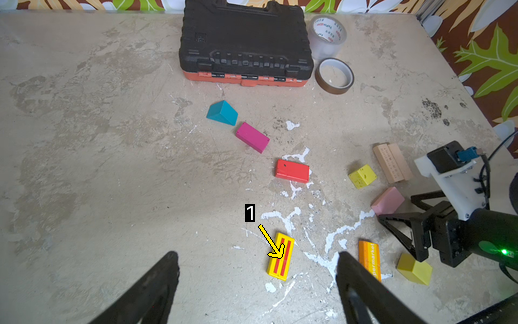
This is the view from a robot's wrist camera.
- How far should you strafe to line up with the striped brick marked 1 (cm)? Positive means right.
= +3.6
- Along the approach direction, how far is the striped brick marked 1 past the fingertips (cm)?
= 12.5
